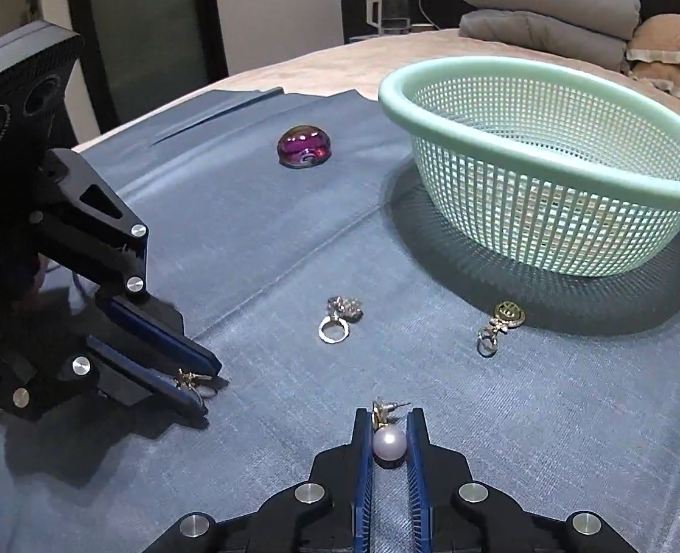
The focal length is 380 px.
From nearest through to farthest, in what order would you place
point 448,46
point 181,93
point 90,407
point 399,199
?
1. point 90,407
2. point 399,199
3. point 448,46
4. point 181,93

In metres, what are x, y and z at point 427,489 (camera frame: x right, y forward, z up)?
(0.019, 0.073, -0.048)

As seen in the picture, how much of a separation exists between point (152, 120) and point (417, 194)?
52.6 cm

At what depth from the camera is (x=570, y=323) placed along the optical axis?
14.5cm

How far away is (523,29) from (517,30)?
2.3 cm

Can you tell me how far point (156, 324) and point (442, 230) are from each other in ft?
0.500

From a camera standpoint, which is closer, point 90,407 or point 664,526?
point 664,526

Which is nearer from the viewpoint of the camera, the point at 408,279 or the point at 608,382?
the point at 608,382

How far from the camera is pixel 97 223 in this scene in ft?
0.446

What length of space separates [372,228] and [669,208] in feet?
0.503

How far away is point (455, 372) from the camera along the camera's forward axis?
138 millimetres

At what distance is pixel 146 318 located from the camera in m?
0.132

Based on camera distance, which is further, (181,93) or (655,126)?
(181,93)

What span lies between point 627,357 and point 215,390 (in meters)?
0.180

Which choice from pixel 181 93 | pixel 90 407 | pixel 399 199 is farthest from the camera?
pixel 181 93

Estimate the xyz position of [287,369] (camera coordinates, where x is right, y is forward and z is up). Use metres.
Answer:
(-0.022, 0.150, -0.038)

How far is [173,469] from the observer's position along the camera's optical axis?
0.120 m

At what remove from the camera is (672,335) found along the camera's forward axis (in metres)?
0.127

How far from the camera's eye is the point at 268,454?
0.403 feet

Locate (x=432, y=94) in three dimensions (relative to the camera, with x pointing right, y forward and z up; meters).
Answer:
(0.057, 0.222, 0.123)

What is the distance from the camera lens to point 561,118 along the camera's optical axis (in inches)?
9.39

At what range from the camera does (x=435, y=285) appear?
0.570 ft

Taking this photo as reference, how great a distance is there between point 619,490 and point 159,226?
297 millimetres
